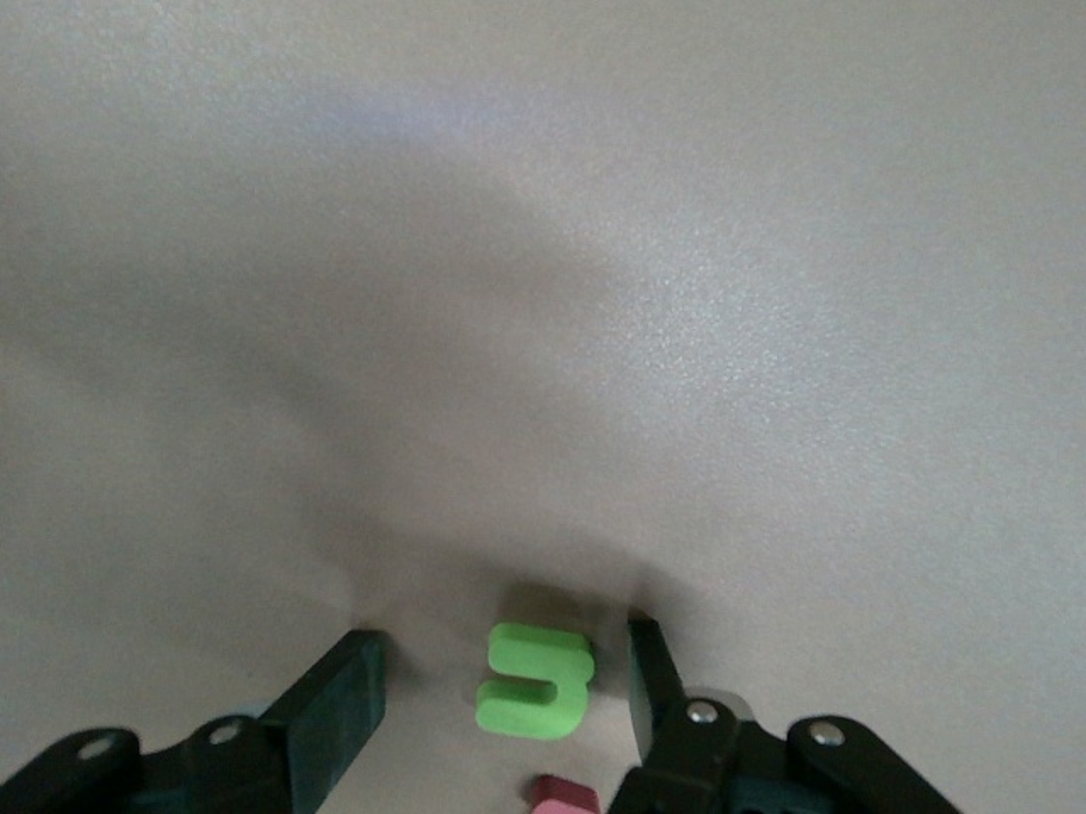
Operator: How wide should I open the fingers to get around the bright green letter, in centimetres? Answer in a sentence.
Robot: A grasp on the bright green letter requires a jaw opening of about 2.2 centimetres.
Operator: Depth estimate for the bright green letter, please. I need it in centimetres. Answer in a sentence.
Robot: From the look of it, the bright green letter is 15.1 centimetres from the camera.
